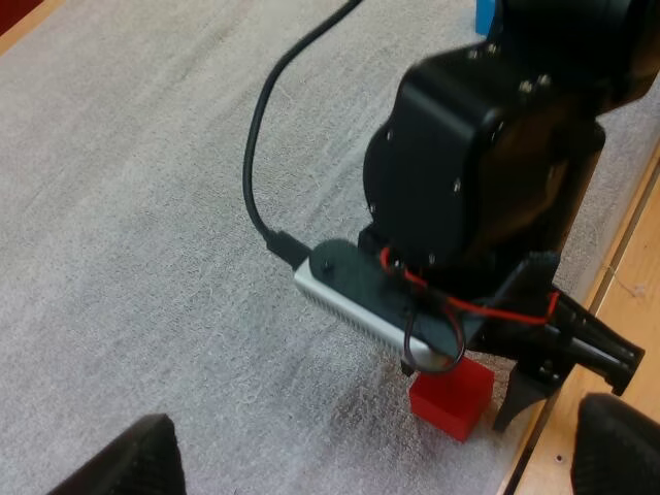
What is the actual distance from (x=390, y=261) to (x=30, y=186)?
0.45m

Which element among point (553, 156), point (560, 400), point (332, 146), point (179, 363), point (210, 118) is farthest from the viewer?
point (210, 118)

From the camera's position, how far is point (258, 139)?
57.9 cm

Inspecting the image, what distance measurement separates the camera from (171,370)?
1.508ft

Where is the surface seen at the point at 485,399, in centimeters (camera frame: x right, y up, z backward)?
(8.9, -8.8, -39.5)

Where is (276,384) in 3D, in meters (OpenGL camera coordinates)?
(-0.047, -0.088, -0.442)

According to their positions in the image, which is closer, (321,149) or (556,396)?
(556,396)

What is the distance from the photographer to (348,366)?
1.453ft

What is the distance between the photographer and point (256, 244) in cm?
51.2

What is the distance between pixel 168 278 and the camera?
1.657ft

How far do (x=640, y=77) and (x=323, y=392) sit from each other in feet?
0.94

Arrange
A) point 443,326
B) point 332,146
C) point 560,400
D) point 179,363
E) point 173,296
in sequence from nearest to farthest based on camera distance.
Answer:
1. point 443,326
2. point 560,400
3. point 179,363
4. point 173,296
5. point 332,146

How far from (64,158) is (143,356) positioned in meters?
0.24

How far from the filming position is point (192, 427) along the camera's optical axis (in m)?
0.43

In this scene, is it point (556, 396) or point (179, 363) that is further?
point (179, 363)

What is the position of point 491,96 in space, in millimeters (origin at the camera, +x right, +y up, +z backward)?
(47, 52, -202)

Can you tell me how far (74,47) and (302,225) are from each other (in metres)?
0.37

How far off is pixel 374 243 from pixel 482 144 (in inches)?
3.68

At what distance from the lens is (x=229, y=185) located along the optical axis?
1.811 ft

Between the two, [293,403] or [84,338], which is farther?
[84,338]

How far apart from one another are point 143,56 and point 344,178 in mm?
288

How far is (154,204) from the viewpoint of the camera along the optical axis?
0.55m

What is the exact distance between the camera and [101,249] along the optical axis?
53.2 centimetres
